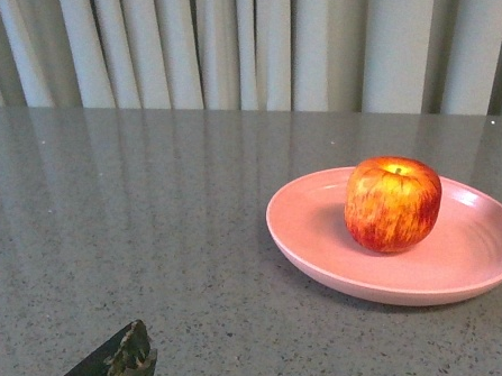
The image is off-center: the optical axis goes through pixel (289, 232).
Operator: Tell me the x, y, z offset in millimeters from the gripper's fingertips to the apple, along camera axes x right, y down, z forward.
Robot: (61, -43, 201)
